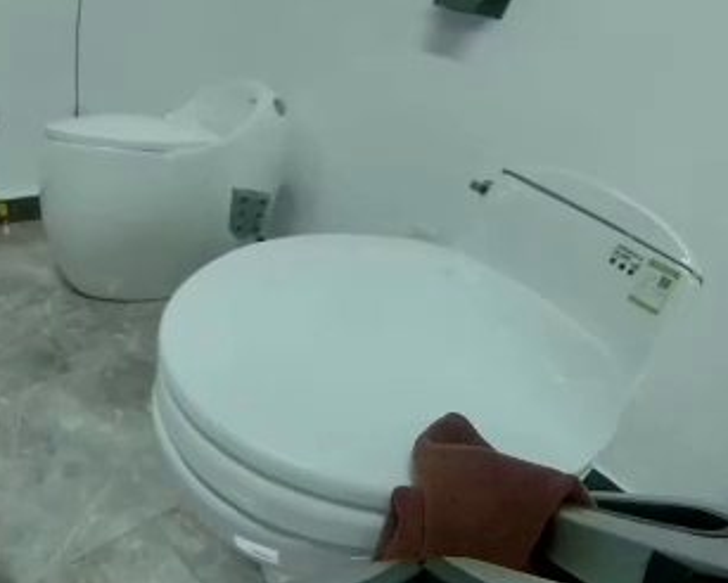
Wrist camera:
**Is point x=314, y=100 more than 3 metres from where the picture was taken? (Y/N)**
N

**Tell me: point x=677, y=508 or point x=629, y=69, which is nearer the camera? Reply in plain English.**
Depth-wise, of point x=677, y=508 and point x=629, y=69, the nearer is point x=677, y=508.

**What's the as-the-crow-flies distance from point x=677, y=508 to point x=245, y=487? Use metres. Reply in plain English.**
Measured point to point, point x=677, y=508 and point x=245, y=487 are 0.21 metres apart.

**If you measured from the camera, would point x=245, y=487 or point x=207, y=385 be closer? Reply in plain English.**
From the camera's viewpoint, the closer of point x=245, y=487 and point x=207, y=385 is point x=245, y=487.

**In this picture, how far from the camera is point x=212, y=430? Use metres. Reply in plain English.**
Judging by eye, point x=212, y=430 is 0.14 metres from the camera.

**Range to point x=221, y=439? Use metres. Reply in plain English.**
In this image, the depth of point x=221, y=439 is roughly 0.14 metres.

